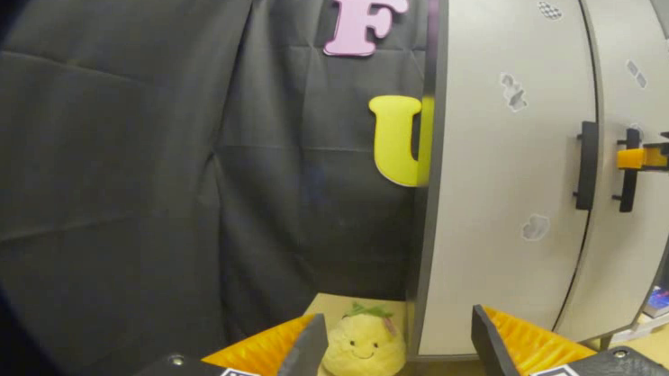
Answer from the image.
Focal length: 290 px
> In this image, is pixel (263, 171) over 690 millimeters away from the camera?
yep
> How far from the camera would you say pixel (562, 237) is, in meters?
0.341 meters or so.
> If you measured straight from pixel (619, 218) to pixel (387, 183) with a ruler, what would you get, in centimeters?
63.4 centimeters or so.
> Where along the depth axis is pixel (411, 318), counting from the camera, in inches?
18.3 inches, roughly.
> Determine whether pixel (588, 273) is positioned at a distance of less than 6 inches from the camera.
nope
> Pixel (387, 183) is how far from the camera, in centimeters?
I'd estimate 84.8 centimeters.
